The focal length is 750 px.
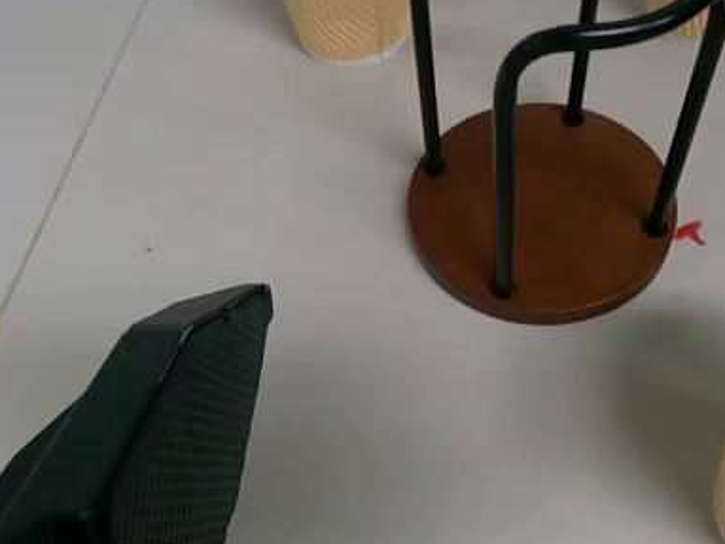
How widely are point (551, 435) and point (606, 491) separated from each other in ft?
0.081

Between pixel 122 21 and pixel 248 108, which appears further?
pixel 122 21

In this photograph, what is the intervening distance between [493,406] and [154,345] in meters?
0.190

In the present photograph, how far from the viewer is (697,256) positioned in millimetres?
271

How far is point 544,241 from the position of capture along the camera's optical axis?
10.72 inches

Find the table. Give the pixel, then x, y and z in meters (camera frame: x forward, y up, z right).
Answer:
[59, 80], at (0.378, 0.095, -0.149)

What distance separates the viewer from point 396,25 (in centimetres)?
34.6

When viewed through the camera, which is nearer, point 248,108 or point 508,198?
point 508,198

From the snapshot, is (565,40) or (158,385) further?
(565,40)

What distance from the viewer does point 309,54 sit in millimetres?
364

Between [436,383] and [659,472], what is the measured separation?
7.9 cm

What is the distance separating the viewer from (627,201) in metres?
0.277

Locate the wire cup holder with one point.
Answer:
(538, 207)

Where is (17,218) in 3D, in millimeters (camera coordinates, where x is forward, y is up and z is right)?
(331, 23, -146)

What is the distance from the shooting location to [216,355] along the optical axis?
0.086 m

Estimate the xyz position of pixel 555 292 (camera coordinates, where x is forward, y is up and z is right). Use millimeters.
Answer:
(260, -8, 69)

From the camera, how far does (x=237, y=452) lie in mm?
92

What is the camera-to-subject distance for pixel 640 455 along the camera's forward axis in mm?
234

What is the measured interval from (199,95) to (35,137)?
0.078 m
